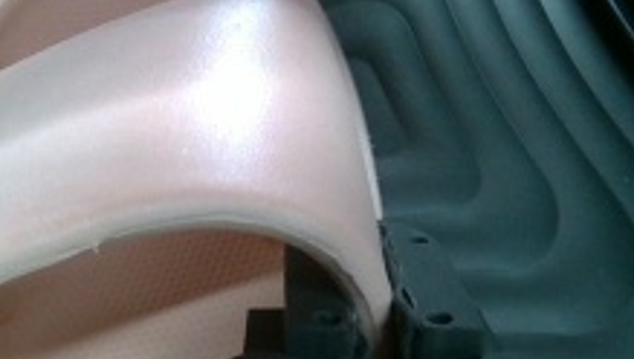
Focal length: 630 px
Question: What's the 3D distance the spot at x=534, y=270 to the spot at x=548, y=215? I need it in cm.
Answer: 2.2

Question: Depth comparison between the spot at x=560, y=68 and the spot at x=522, y=305: which is farther?
Answer: spot at x=560, y=68

Question: What's the length of the vector from the spot at x=548, y=85 to the spot at x=522, y=305? I need it in cm.
Answer: 8.9

Question: Report the depth value at the spot at x=548, y=85. I need it in cm.
Answer: 24.4

